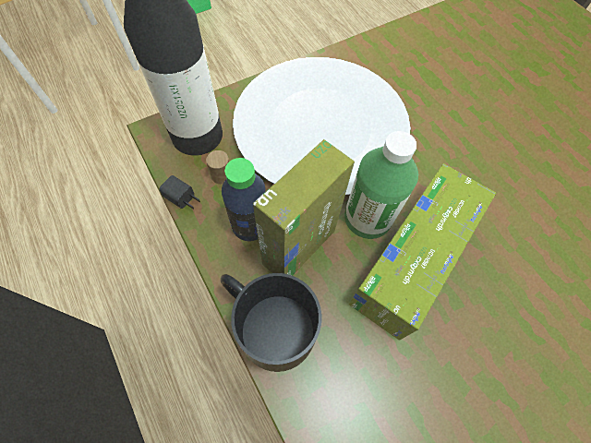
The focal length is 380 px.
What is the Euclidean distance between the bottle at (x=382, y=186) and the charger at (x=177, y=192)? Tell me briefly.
Around 26.3 cm, point to point.
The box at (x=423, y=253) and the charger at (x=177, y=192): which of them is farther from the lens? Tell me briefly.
The charger.
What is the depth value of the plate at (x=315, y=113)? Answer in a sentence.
The camera is 58.3 cm from the plate at (x=315, y=113).
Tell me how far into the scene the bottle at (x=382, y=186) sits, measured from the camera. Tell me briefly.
39.2 cm from the camera.
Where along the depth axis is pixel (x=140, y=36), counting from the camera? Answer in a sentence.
Its depth is about 37.6 cm.
